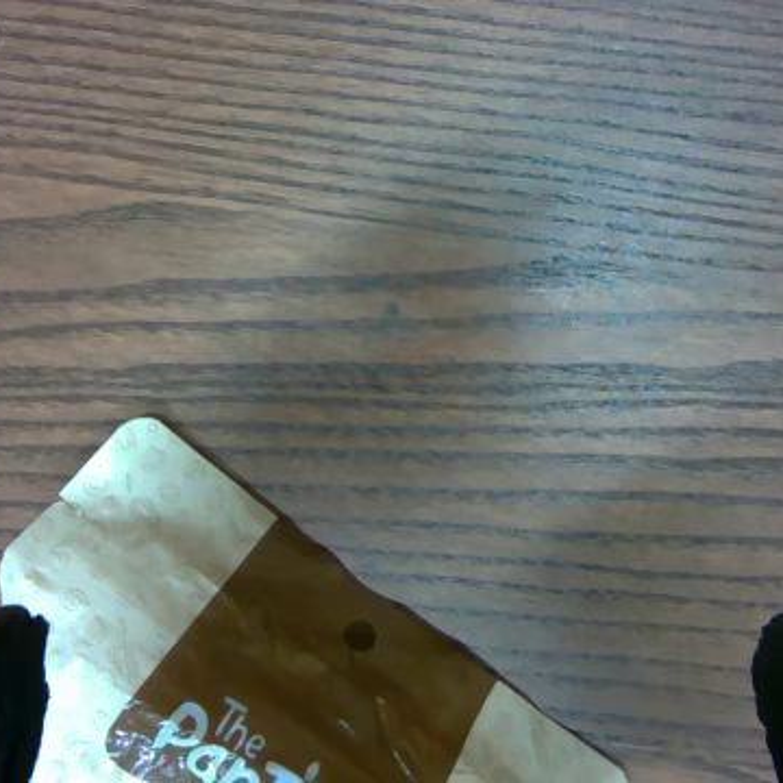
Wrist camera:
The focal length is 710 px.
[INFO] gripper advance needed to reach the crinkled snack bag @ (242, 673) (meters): 0.045
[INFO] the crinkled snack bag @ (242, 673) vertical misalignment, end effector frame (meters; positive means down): 0.053
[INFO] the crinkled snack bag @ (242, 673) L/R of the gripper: left
